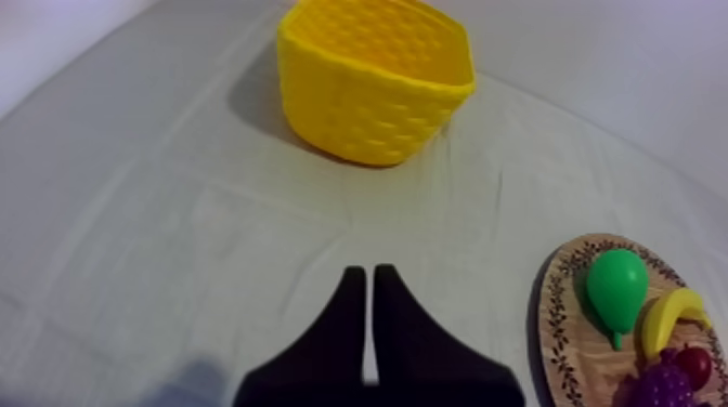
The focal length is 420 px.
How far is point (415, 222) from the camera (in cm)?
41.0
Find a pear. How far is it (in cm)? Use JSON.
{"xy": [616, 288], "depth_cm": 35.2}
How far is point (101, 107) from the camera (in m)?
0.408
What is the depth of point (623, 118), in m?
0.669
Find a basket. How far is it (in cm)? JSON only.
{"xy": [375, 77], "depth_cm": 34.0}
